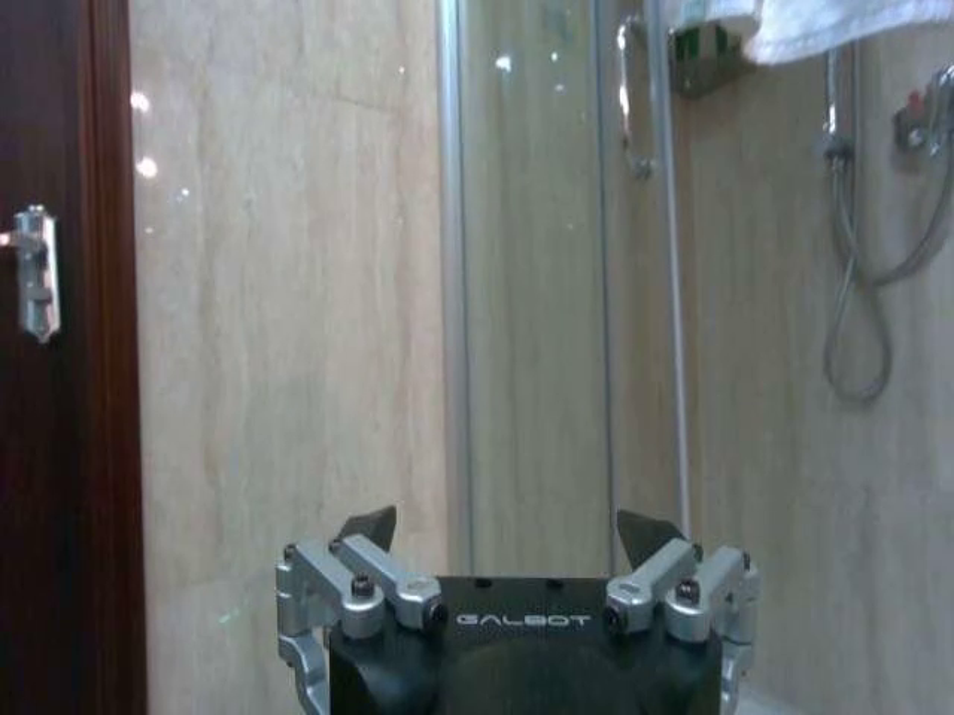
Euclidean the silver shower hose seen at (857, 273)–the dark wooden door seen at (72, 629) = 157.4 cm
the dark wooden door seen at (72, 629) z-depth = 70.6 cm
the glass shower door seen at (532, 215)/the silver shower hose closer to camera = the glass shower door
